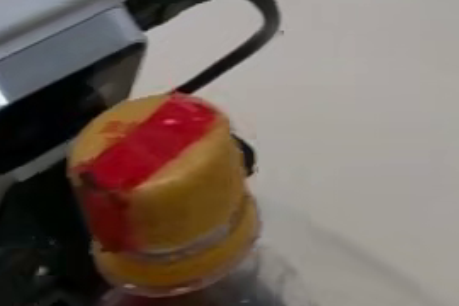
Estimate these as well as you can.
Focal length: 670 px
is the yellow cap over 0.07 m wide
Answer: no
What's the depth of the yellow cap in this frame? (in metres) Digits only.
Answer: 0.109
